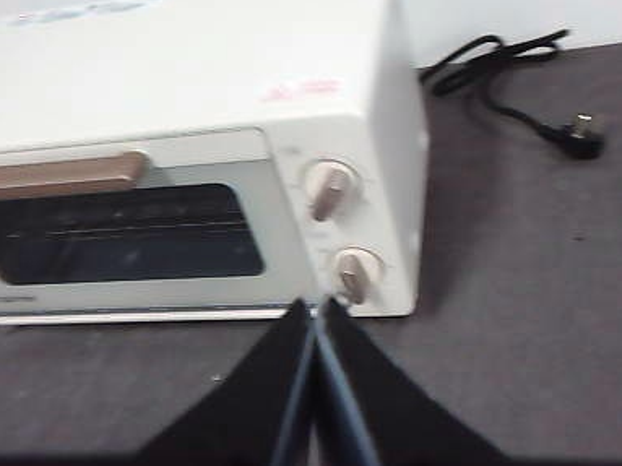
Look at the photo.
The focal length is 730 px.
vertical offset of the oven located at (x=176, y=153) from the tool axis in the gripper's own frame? 3.1 in down.
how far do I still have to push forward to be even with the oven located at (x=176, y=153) Approximately 12.3 in.
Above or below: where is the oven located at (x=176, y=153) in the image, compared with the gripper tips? Above.
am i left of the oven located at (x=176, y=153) No.
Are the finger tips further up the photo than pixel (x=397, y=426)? Yes.
